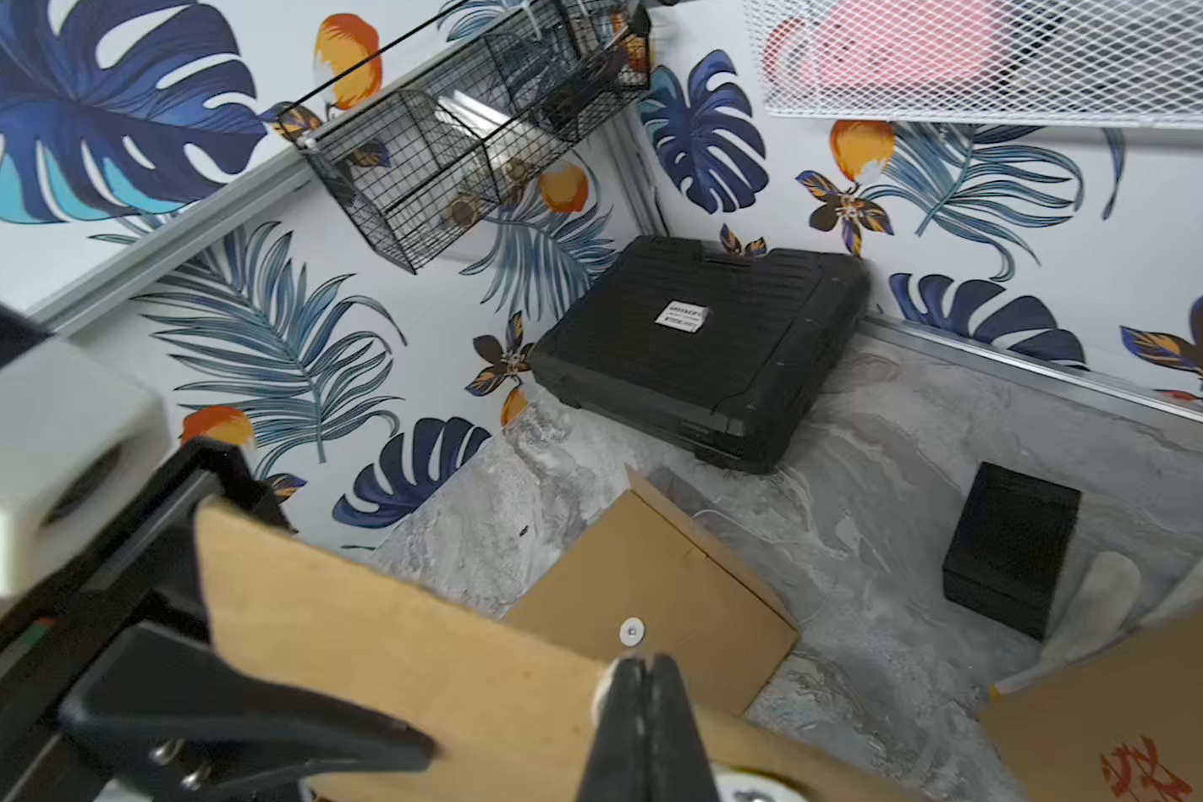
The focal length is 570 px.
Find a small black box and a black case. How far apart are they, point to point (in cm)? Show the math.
Small black box: pixel (1006, 556), depth ≈ 42.3 cm
Black case: pixel (717, 390), depth ≈ 60.0 cm
Difference in the image plane ≈ 22.4 cm
Depth difference = 60.0 − 42.3 = 17.7 cm
Distance = √(difference in the image plane² + depth difference²) = √(22.4² + 17.7²) = 28.5 cm
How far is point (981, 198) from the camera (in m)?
0.536
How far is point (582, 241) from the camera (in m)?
0.874
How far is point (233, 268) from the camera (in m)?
0.593
